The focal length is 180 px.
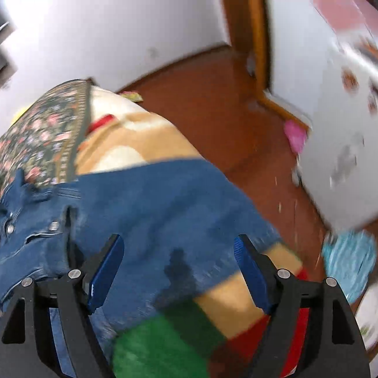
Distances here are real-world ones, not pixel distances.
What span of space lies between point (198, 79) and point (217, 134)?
65.7 cm

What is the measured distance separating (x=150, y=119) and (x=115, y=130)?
0.067 metres

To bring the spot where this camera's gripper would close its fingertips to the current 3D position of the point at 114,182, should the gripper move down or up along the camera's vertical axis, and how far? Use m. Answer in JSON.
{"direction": "up", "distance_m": 0.047}

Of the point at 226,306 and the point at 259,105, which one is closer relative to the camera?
the point at 226,306

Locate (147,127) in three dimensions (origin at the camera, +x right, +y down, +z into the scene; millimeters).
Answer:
(-68, -103, 282)

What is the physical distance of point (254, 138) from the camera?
845mm

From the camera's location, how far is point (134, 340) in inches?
4.22

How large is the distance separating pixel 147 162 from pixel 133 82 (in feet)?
4.931

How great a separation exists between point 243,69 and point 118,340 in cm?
164.7

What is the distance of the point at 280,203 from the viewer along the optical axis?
672mm

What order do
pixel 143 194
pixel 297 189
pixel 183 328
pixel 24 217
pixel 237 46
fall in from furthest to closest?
pixel 237 46
pixel 297 189
pixel 24 217
pixel 143 194
pixel 183 328

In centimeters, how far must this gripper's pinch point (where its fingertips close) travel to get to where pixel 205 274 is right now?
3.9

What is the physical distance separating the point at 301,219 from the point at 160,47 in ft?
5.417

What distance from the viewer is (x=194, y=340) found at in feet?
0.333

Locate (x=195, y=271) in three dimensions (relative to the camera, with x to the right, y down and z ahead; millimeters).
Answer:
(6, 69, 141)

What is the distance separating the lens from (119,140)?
261 millimetres

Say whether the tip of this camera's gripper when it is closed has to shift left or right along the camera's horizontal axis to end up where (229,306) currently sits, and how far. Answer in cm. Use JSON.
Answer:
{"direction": "right", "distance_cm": 4.1}

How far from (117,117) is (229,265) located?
41.4cm

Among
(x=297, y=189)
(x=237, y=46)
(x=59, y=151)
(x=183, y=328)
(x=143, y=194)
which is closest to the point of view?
(x=183, y=328)

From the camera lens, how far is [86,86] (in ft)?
1.754

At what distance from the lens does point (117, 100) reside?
1.503 feet

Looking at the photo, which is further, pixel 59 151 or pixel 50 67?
pixel 50 67

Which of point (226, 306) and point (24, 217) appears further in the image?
point (24, 217)

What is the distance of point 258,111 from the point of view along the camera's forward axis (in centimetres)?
93.1

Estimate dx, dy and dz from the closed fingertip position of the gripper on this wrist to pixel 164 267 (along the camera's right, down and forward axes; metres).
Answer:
(-0.015, 0.031, 0.021)

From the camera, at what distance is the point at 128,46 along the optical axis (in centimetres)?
105.7

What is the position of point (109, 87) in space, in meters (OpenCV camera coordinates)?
(-0.663, -0.874, 1.240)
